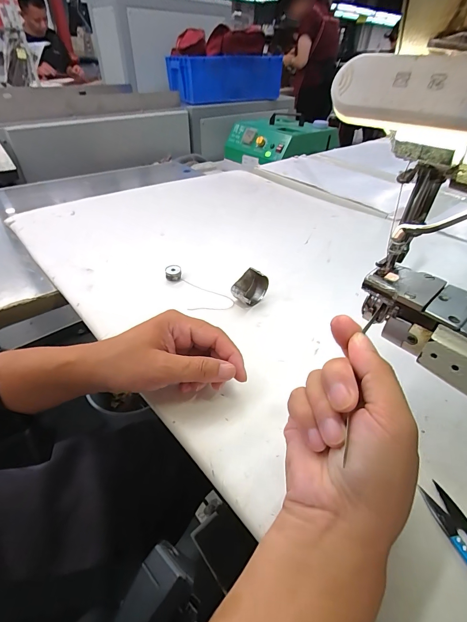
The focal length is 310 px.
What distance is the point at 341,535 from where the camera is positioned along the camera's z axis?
0.535ft

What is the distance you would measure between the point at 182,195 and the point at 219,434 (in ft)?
1.901

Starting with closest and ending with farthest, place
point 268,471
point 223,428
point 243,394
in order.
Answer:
1. point 268,471
2. point 223,428
3. point 243,394

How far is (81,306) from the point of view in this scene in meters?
0.405

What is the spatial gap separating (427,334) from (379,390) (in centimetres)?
5.4

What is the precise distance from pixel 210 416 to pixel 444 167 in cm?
25.0

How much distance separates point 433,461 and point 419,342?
0.126m

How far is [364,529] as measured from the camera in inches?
6.30

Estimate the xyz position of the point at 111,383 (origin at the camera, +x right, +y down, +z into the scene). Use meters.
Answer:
(-0.103, 0.061, 0.264)

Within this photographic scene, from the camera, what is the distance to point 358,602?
0.479ft

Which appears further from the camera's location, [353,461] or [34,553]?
[34,553]

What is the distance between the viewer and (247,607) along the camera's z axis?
0.507 ft

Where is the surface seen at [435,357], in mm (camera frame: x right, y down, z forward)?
(129, 29, 200)

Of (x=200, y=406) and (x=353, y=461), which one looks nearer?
(x=353, y=461)

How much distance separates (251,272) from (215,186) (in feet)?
1.519

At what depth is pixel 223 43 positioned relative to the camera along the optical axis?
1383 mm

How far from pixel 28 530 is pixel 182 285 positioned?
322 millimetres

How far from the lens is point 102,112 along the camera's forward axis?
3.587 ft

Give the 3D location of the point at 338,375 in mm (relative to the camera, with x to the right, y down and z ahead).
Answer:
(65, 40, 194)

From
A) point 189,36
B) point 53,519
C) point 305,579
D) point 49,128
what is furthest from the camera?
point 189,36

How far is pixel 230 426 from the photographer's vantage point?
0.283 meters

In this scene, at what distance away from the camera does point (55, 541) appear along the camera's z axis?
0.326 metres

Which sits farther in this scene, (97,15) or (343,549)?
(97,15)
